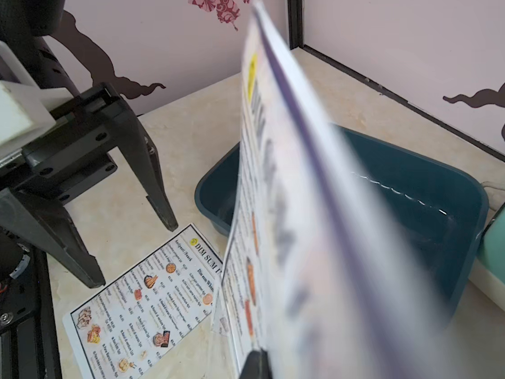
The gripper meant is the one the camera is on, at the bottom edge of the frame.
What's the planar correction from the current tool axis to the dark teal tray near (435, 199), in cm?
24.2 centimeters to the right, then 12.3 centimeters down
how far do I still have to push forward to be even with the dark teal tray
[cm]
34.7 centimeters
